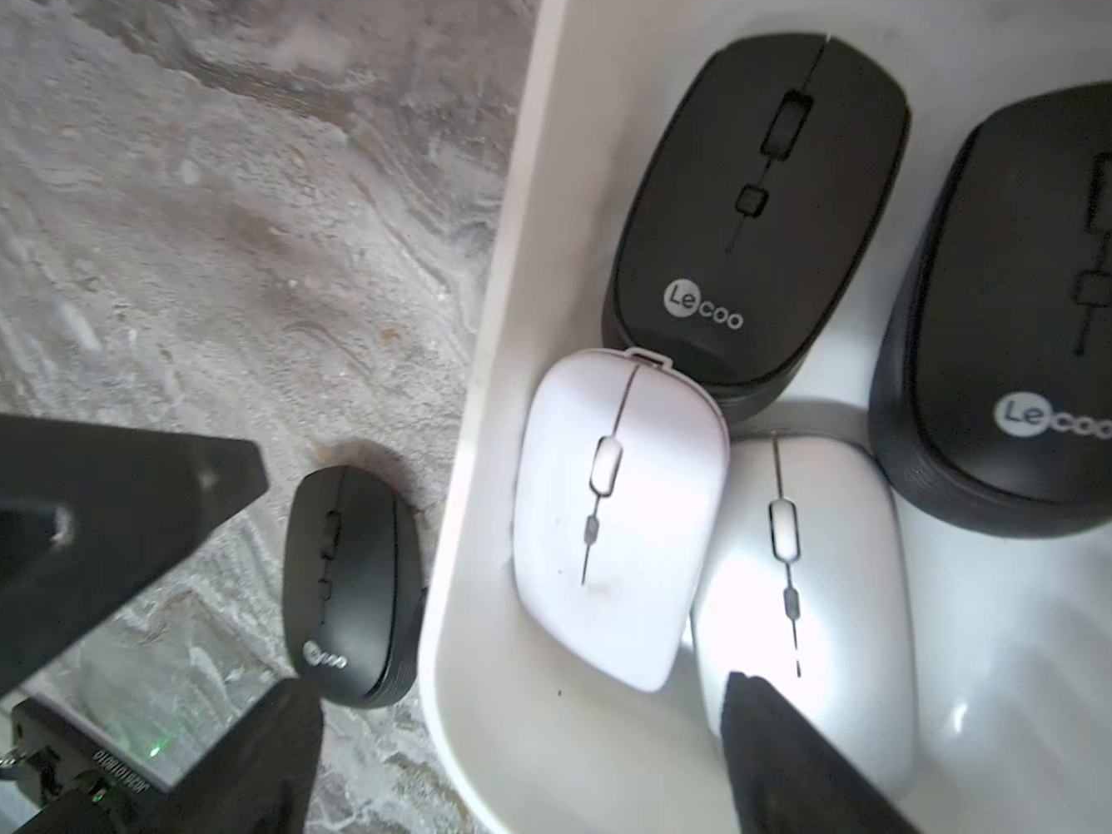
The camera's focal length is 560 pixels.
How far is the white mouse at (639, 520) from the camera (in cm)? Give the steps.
True size ≈ 5.4 cm
Endpoints: (515, 489), (709, 538)
Size in pixels = sqrt((709 - 515)^2 + (538 - 489)^2) = 200 px
Distance from the camera = focal length * true size / size in pixels = 560 * 5.4 / 200 = 15.1 cm
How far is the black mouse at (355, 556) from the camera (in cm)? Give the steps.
True size ≈ 9.0 cm
Endpoints: (345, 706), (361, 468)
Size in pixels = sqrt((361 - 345)^2 + (706 - 468)^2) = 239 px
Distance from the camera = focal length * true size / size in pixels = 560 * 9.0 / 239 = 21.1 cm
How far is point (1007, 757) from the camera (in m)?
0.151
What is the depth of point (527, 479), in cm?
16.0
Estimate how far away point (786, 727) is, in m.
0.077
